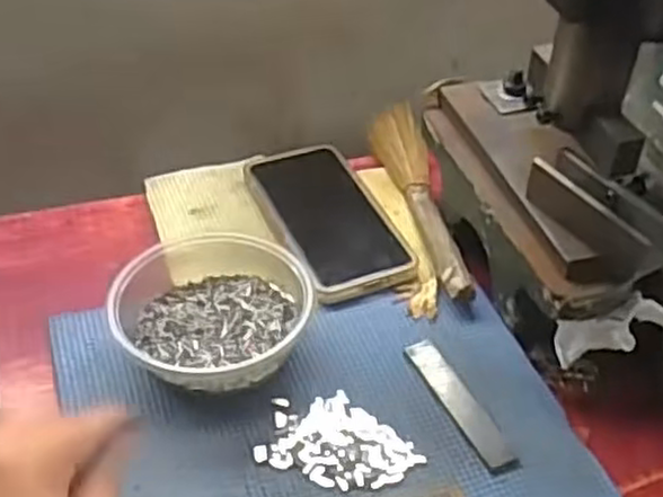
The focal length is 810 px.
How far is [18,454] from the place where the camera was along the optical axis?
0.934 feet

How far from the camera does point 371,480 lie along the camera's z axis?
431 mm

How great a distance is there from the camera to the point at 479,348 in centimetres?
50.4

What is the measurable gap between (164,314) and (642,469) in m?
0.300

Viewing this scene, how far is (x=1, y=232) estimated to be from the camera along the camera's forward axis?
0.595m

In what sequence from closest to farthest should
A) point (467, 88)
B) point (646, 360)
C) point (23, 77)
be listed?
point (646, 360) < point (467, 88) < point (23, 77)

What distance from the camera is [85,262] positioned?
23.18 inches

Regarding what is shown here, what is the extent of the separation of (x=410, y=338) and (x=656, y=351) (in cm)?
15.3

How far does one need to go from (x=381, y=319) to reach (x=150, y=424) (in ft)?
0.517

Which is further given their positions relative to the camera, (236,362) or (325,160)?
(325,160)

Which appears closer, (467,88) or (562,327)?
(562,327)

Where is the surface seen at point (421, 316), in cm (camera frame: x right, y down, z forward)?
(6.0, 4.5, 52.7)

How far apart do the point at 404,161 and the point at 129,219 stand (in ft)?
0.704

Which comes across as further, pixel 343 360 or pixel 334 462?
pixel 343 360

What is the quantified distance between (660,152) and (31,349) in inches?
17.23

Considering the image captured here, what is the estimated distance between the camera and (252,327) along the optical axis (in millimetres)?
489

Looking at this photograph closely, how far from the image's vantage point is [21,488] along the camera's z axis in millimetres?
277

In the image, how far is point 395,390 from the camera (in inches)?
18.76

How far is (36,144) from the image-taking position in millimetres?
784

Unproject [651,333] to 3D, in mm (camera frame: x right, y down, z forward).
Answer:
(199, 53, 485)

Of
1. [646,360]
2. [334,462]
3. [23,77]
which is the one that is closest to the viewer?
[334,462]

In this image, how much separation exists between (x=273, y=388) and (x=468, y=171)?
0.194 m

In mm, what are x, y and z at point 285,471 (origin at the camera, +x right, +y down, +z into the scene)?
(-24, 122, 435)
